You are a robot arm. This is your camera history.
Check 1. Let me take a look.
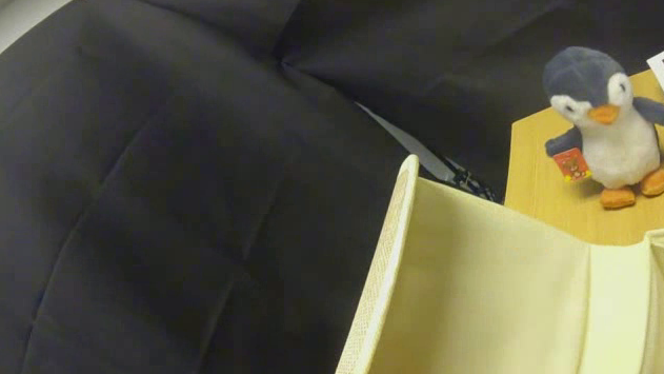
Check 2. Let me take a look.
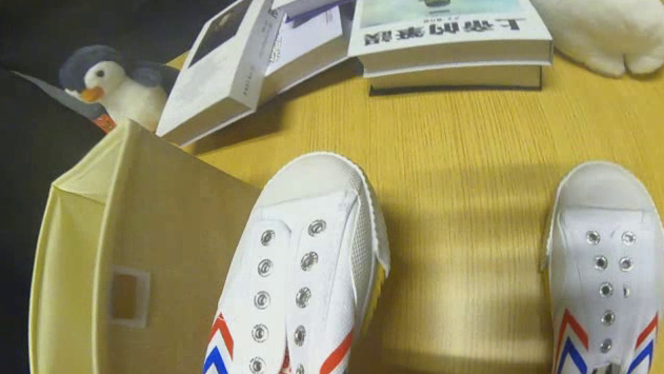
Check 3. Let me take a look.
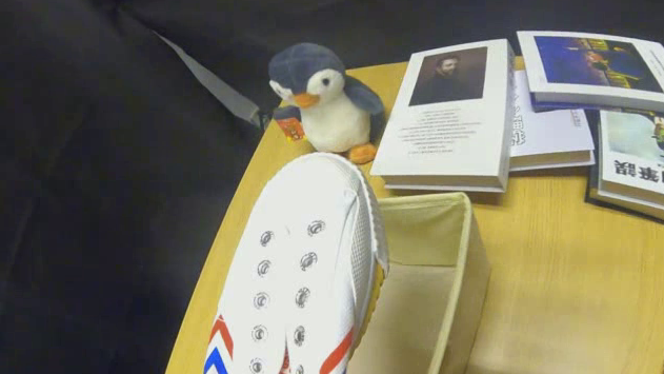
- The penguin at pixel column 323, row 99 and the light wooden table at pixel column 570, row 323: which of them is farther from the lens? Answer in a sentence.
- Between the light wooden table at pixel column 570, row 323 and the penguin at pixel column 323, row 99, the one that lies farther from the camera is the penguin.
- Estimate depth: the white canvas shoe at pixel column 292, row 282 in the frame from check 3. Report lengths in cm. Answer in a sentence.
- Looking through the camera, the white canvas shoe at pixel column 292, row 282 in the frame from check 3 is about 14.0 centimeters away.
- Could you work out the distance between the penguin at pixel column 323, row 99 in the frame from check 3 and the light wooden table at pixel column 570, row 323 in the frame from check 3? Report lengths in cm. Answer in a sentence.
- In the real scene, the penguin at pixel column 323, row 99 in the frame from check 3 and the light wooden table at pixel column 570, row 323 in the frame from check 3 are separated by 43.6 centimeters, point to point.
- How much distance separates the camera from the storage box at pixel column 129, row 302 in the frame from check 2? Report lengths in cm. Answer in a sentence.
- The camera sees the storage box at pixel column 129, row 302 in the frame from check 2 at a depth of 17.3 centimeters.
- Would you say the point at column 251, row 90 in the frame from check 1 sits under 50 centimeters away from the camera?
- No
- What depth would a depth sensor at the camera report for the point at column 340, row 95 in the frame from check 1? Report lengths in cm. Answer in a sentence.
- The point at column 340, row 95 in the frame from check 1 sits 93.6 centimeters from the camera.
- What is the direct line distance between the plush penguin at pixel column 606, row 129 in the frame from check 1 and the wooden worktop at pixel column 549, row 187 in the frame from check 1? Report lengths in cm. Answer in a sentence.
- The estimated distance from the wooden worktop at pixel column 549, row 187 in the frame from check 1 to the plush penguin at pixel column 606, row 129 in the frame from check 1 is 23.7 centimeters.
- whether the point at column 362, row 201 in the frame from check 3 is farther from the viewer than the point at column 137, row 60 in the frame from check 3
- No
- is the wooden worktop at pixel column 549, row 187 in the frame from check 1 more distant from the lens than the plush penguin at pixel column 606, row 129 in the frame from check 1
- Yes
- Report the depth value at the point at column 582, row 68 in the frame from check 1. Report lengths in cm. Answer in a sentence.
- The distance from the camera to the point at column 582, row 68 in the frame from check 1 is 26.7 centimeters.
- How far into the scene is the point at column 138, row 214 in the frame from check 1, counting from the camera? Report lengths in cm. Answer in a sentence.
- The z-distance from the camera to the point at column 138, row 214 in the frame from check 1 is 59.7 centimeters.
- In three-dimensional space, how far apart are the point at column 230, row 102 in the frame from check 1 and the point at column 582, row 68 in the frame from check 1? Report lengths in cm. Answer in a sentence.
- The actual distance between the point at column 230, row 102 in the frame from check 1 and the point at column 582, row 68 in the frame from check 1 is close to 71.0 centimeters.
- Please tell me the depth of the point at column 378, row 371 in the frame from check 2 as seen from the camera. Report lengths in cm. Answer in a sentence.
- Along the camera's viewing axis, the point at column 378, row 371 in the frame from check 2 is 22.5 centimeters out.
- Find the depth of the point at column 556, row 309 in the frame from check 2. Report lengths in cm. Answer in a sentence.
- The image puts the point at column 556, row 309 in the frame from check 2 at a depth of 16.3 centimeters.
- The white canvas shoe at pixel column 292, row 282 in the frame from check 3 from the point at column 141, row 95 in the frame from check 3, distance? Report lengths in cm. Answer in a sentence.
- Going straight from the white canvas shoe at pixel column 292, row 282 in the frame from check 3 to the point at column 141, row 95 in the frame from check 3 covers 93.7 centimeters.
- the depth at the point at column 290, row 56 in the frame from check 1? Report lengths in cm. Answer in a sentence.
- The depth at the point at column 290, row 56 in the frame from check 1 is 89.8 centimeters.
